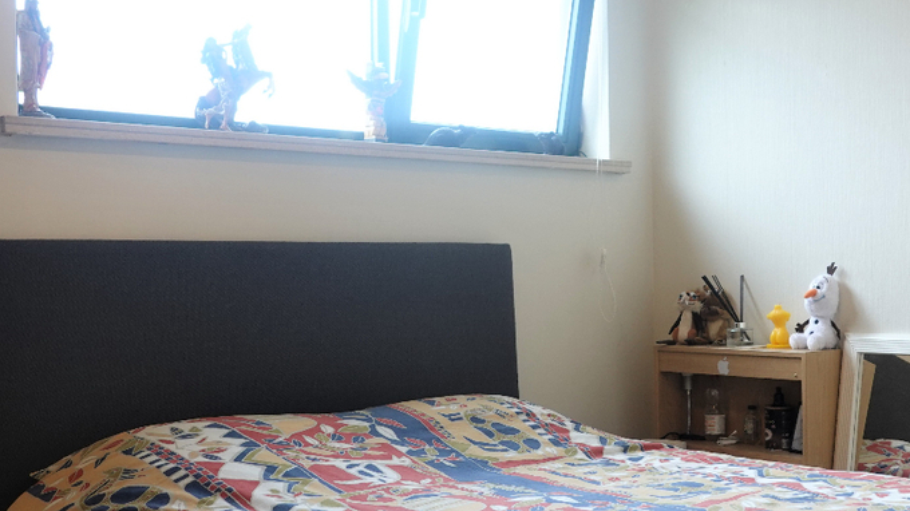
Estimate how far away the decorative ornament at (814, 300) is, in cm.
351.2
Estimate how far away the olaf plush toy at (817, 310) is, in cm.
351.2
